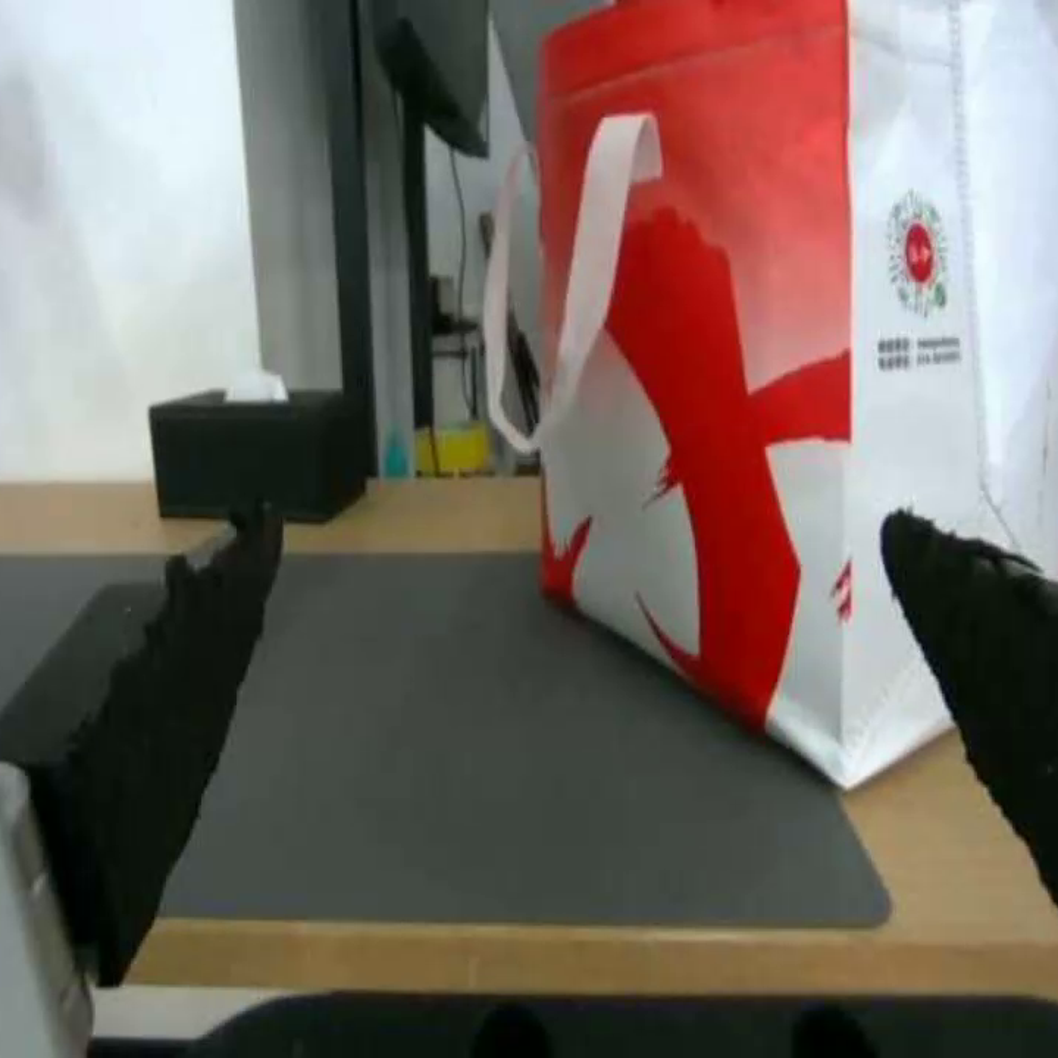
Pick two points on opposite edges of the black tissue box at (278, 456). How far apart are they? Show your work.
True span ≈ 22.7 cm
Edge pixels: (153, 456), (366, 456)
Span in the image = 366 − 153 = 213 px
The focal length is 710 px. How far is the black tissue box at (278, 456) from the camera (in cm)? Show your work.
Depth = focal length × true span / span in the image = 710 × 22.7 / 213 = 75.7 cm
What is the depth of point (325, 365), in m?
1.122
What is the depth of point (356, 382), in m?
1.049
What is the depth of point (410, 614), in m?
0.552
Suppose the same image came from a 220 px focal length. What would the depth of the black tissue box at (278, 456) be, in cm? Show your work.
Depth = focal length × true span / span in the image = 220 × 22.7 / 213 = 23.4 cm
